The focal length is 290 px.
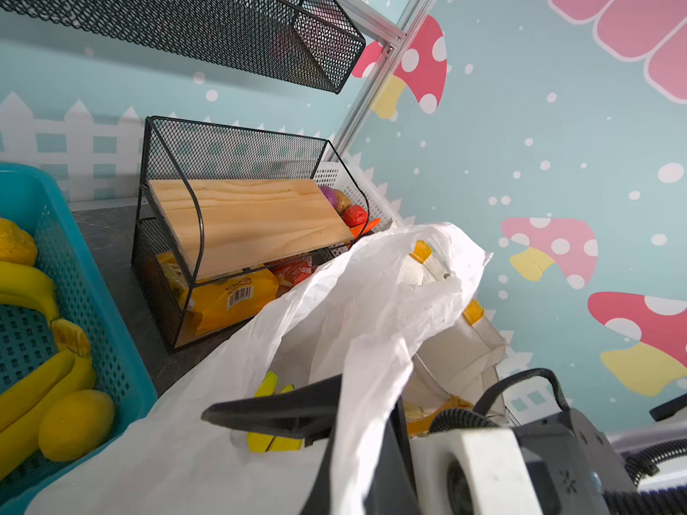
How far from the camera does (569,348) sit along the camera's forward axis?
0.612 m

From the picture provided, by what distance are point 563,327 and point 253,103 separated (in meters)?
0.798

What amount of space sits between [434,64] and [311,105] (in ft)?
1.001

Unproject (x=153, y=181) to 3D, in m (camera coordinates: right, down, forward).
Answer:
(-0.243, -0.092, 0.384)

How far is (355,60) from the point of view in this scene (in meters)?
0.417

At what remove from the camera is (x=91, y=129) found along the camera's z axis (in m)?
0.452

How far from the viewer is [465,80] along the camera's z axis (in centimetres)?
62.1

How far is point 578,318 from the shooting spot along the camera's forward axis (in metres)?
0.589

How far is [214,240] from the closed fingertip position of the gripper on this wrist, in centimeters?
33.8

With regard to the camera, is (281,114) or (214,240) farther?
(281,114)

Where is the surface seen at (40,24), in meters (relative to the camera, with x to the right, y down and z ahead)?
(-0.345, -0.249, 0.344)

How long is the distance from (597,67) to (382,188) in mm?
499

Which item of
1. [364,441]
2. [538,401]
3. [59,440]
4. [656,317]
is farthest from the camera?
[538,401]

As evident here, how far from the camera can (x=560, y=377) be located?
2.086 ft

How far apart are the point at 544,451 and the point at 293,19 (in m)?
0.586

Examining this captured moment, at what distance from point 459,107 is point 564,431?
27.20 inches

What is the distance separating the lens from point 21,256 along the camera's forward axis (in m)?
0.372

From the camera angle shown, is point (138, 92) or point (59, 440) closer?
point (59, 440)

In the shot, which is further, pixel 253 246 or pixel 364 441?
pixel 253 246

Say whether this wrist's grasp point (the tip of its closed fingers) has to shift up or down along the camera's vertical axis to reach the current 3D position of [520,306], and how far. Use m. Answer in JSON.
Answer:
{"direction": "down", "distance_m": 0.059}

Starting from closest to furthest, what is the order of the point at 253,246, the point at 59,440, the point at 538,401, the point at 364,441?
the point at 364,441 → the point at 59,440 → the point at 253,246 → the point at 538,401

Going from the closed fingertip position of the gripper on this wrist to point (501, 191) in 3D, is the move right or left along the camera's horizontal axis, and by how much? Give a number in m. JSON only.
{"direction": "right", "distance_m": 0.353}

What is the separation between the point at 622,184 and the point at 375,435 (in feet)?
2.236

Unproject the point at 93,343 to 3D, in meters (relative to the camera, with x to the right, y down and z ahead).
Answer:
(-0.283, 0.091, 0.349)

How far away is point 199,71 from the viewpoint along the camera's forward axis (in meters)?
0.482

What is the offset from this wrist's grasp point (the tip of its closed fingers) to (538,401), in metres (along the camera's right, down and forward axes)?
(0.471, 0.280, 0.589)

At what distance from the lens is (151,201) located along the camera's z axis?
0.377m
